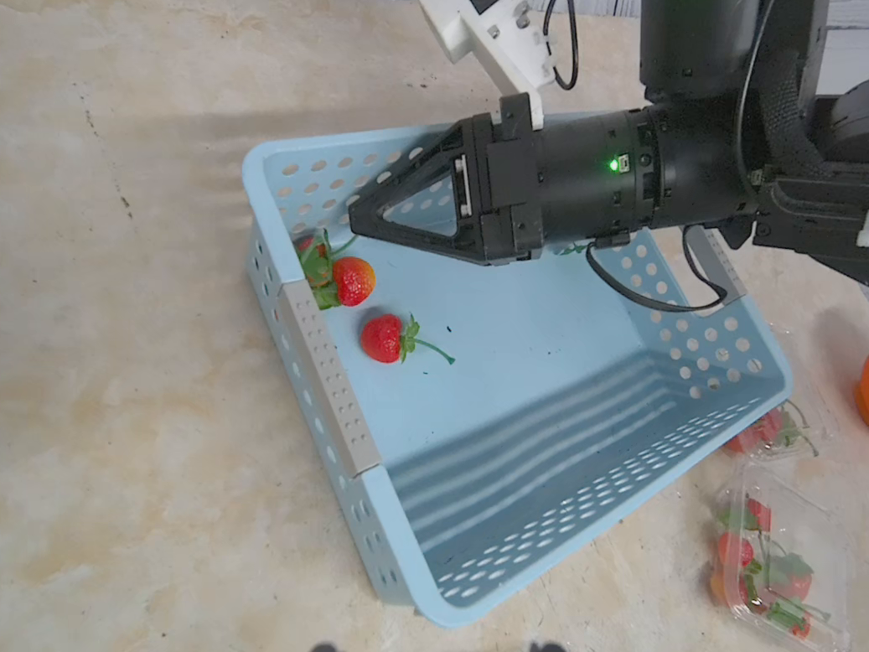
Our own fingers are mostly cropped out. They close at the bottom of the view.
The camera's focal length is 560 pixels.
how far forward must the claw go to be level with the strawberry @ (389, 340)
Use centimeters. about 22 centimeters
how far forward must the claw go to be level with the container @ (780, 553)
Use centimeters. about 22 centimeters
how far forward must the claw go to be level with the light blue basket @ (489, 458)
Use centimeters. about 20 centimeters
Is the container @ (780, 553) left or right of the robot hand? right
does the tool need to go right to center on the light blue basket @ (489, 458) yes
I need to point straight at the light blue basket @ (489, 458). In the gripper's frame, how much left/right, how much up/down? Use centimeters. 4 centimeters to the right / 12 centimeters down
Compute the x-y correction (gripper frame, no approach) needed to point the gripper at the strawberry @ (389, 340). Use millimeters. 14 millimeters to the left / 58 millimeters down
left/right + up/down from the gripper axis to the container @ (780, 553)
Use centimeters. 25 centimeters to the right / 22 centimeters down
